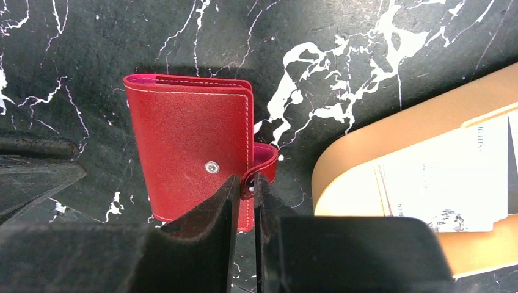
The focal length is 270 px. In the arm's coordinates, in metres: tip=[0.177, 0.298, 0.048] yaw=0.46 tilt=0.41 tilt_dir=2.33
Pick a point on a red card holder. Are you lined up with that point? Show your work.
Red card holder: at (191, 111)
Where the gripper would land: (248, 169)
Offset right in the picture ≈ -0.031 m
Offset up in the picture ≈ 0.036 m
Picture right, in the arm's axes = (cos(yaw), sin(yaw)) = (cos(0.46), sin(0.46)) = (0.896, 0.444)
Picture up, in the arm's axes = (-sin(yaw), cos(yaw)) = (-0.444, 0.896)
Move = offset right * picture right + offset up * picture up = -0.031 * (0.896, 0.444) + 0.036 * (-0.444, 0.896) = (-0.044, 0.018) m
Goal = tip + move = (0.177, 0.298) + (-0.044, 0.018) = (0.133, 0.316) m
Distance to move = sqrt((-0.044)^2 + 0.018^2) = 0.048 m
Lined up (within 0.02 m)? 0.048 >= 0.02, so no
